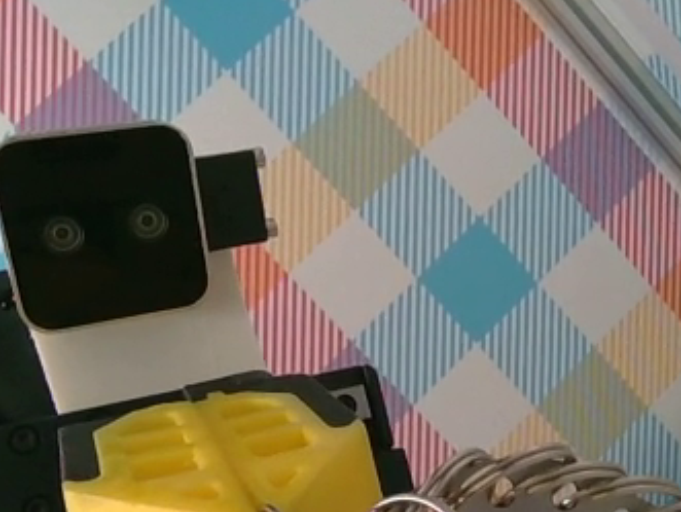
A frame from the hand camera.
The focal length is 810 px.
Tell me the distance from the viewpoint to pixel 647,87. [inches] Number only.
31.7

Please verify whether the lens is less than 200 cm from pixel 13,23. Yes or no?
yes

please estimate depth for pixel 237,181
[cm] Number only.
19.1

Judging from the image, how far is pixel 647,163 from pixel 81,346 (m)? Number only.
0.752

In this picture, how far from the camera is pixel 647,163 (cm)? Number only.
82.6

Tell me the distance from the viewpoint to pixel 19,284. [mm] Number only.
175

